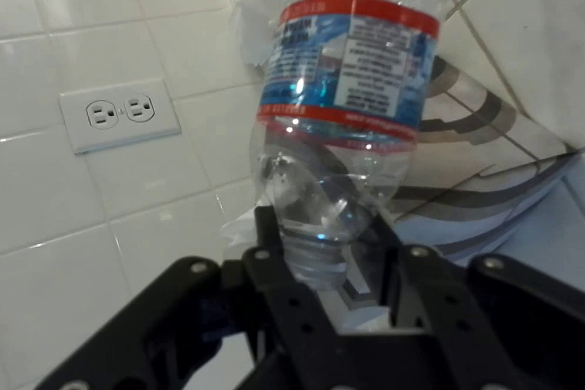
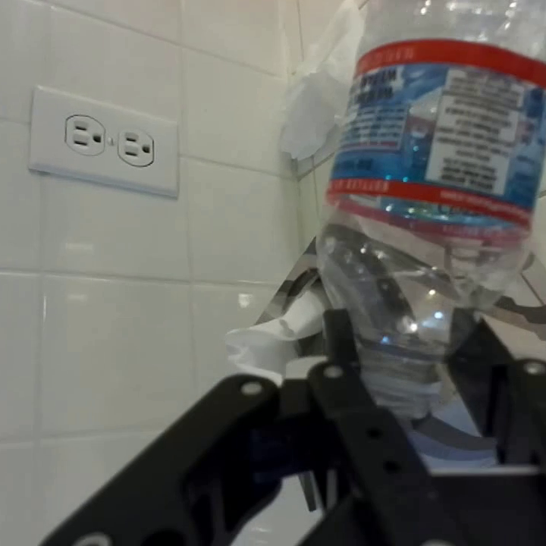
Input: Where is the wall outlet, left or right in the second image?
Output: Left.
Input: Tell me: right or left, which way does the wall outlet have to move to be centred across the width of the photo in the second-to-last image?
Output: Right.
